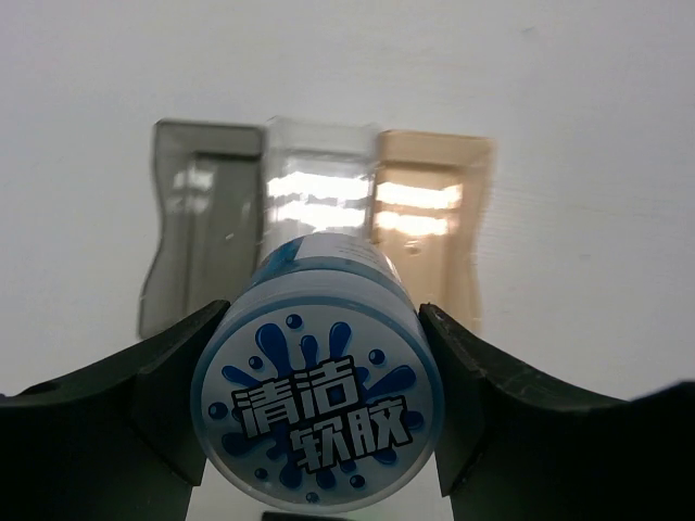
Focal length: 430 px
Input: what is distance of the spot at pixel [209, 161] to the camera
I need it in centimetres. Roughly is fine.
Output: 36 cm
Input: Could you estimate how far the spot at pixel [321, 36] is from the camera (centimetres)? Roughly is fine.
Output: 36 cm
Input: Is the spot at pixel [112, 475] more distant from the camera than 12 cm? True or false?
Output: False
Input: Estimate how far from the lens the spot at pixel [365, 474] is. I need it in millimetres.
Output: 105 mm
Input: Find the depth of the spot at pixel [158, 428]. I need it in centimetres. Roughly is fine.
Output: 9 cm
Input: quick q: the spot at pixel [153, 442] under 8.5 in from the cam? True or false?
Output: True
